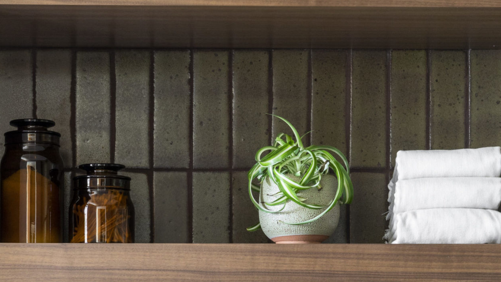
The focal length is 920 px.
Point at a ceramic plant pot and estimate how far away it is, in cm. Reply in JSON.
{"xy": [300, 214], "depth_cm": 140.3}
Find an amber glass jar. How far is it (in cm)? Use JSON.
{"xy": [31, 183], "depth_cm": 143.9}
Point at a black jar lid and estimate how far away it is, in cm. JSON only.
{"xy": [101, 176], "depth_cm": 144.2}
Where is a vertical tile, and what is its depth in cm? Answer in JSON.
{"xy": [171, 109], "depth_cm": 158.5}
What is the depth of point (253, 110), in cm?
158.6
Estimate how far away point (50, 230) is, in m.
1.448
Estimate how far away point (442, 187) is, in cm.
143.7
